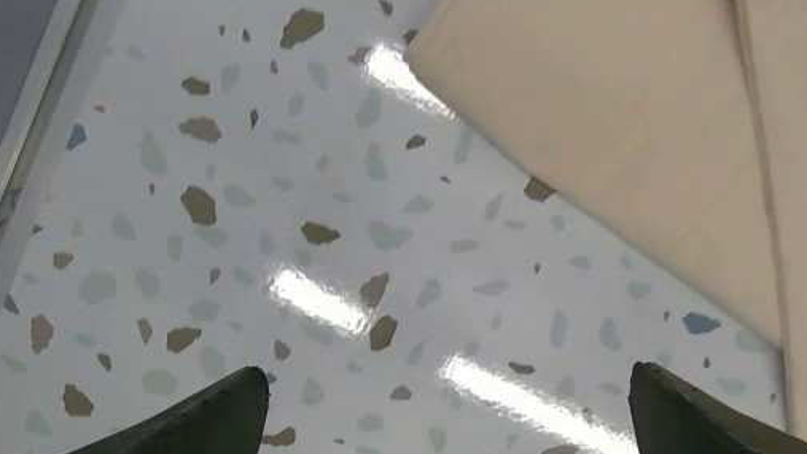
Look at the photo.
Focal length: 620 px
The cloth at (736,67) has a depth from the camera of 30.3 centimeters.
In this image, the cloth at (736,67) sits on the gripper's right.
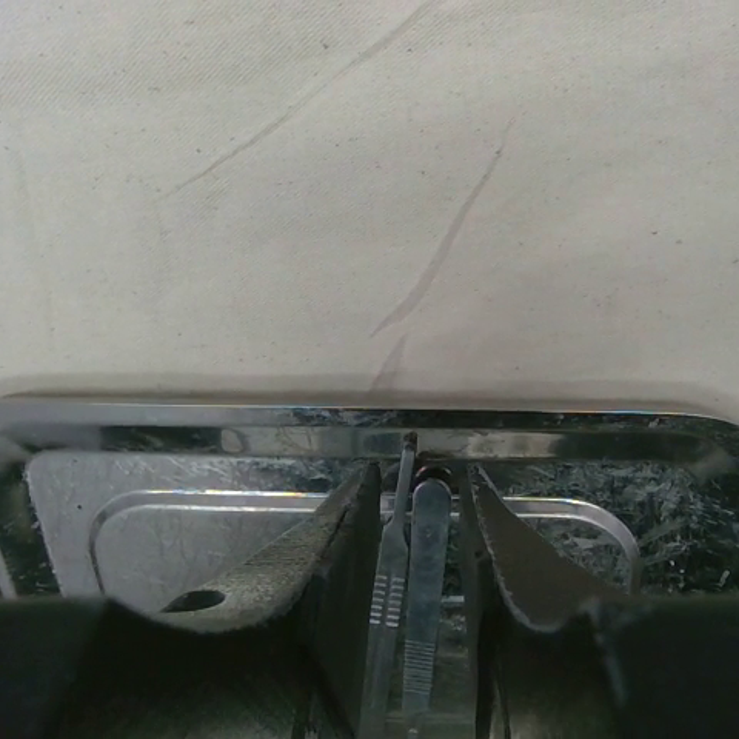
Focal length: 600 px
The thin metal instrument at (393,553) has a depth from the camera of 17.8 centimeters.
